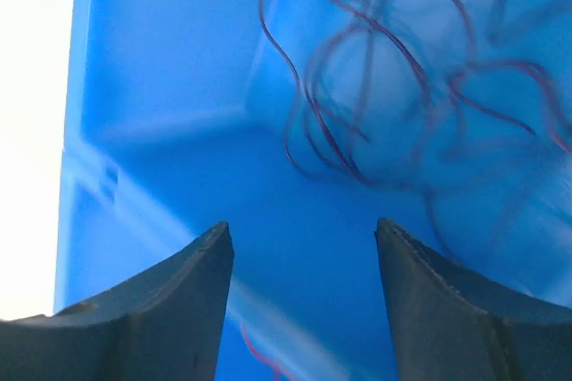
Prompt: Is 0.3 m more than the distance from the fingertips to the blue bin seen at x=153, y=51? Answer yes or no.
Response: yes

